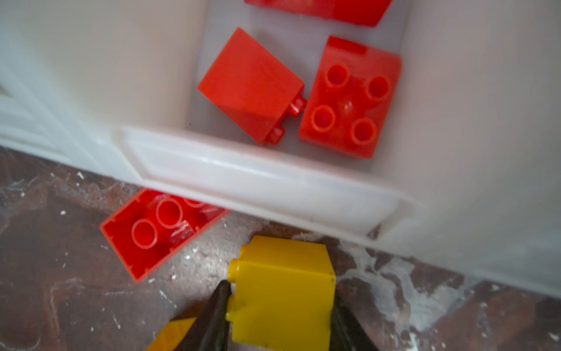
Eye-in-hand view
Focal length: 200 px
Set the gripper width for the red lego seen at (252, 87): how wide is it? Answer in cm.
4.0 cm
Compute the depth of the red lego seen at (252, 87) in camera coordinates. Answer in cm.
8.8 cm
